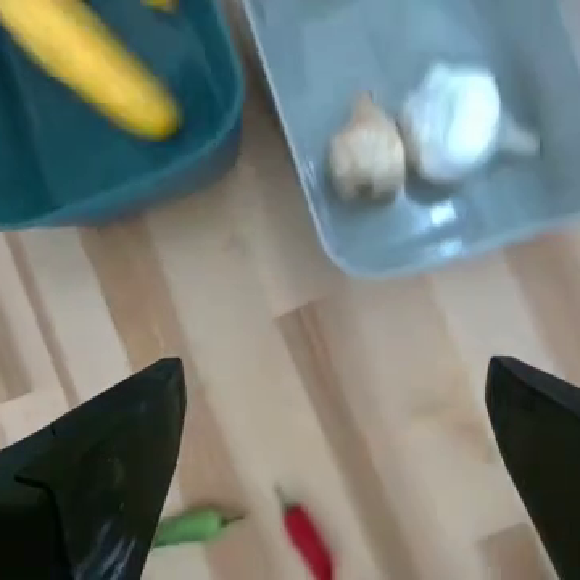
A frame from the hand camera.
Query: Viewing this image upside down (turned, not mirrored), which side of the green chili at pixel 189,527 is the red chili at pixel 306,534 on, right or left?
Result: left
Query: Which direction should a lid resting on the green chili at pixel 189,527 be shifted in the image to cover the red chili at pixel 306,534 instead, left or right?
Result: right
